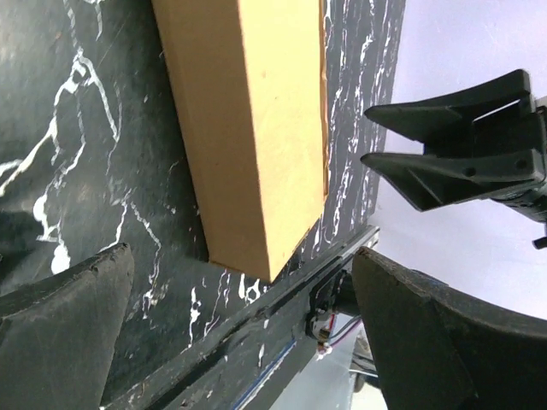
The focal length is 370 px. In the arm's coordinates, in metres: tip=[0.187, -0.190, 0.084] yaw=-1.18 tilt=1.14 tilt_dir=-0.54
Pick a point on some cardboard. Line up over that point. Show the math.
Cardboard: at (244, 44)
Spot straight below the gripper: (116, 222)
Offset right in the picture: about 0.036 m
Offset up in the picture: about 0.082 m
Picture right, in the arm's axes = (cos(yaw), sin(yaw)) = (cos(-1.18), sin(-1.18)) = (0.381, -0.925)
Picture up, in the arm's axes = (-sin(yaw), cos(yaw)) = (0.925, 0.381)
Move = offset right * picture right + offset up * picture up = 0.036 * (0.381, -0.925) + 0.082 * (0.925, 0.381) = (0.090, -0.002) m
Goal = tip + move = (0.187, -0.190) + (0.090, -0.002) = (0.277, -0.192) m
Distance to move = sqrt(0.090^2 + (-0.002)^2) = 0.090 m
Lined up already (within 0.02 m)? 0.090 >= 0.02, so no
